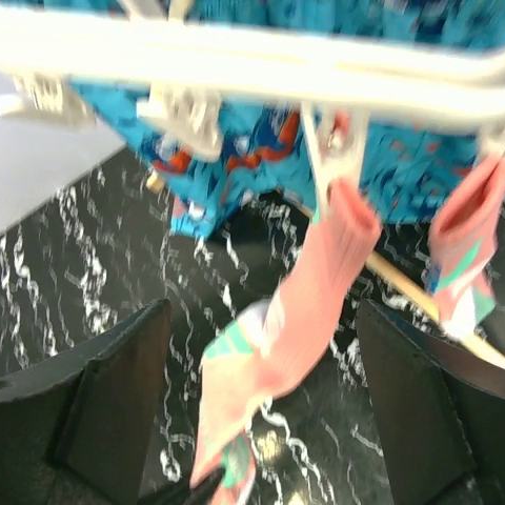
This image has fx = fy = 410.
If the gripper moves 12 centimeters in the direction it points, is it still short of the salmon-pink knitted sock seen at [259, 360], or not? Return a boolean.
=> false
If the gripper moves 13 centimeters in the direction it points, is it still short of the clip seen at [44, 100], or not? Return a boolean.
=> false
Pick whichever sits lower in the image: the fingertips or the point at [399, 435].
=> The point at [399, 435] is lower in the image.
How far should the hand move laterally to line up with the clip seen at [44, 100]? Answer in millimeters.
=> I'd say 98 millimeters to the left.
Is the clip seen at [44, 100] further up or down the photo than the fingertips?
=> In the photo, the clip seen at [44, 100] appears further up.
